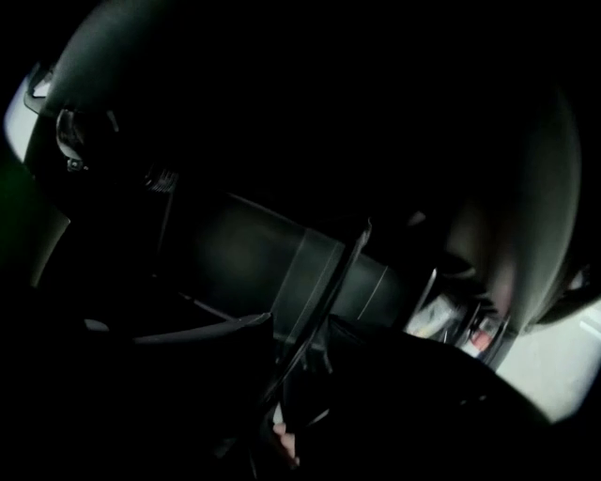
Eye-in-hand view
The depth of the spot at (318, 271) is 0.30 meters.
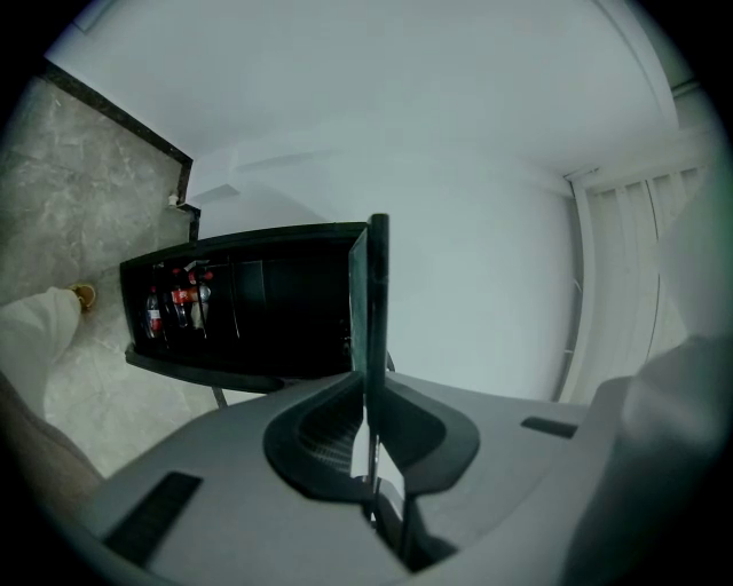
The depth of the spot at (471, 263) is 0.76 meters.
